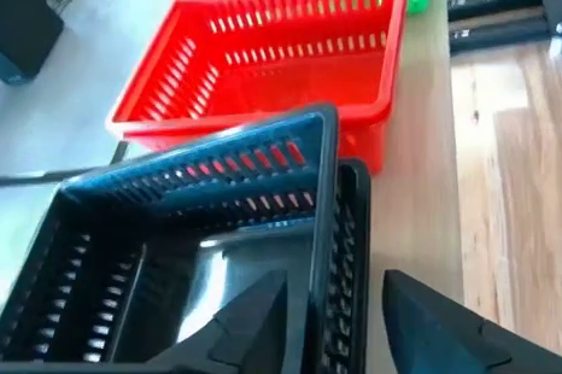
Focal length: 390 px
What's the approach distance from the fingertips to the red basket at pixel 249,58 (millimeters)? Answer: I'd say 207 mm.
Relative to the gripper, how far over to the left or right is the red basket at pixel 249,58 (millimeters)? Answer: About 52 mm left.
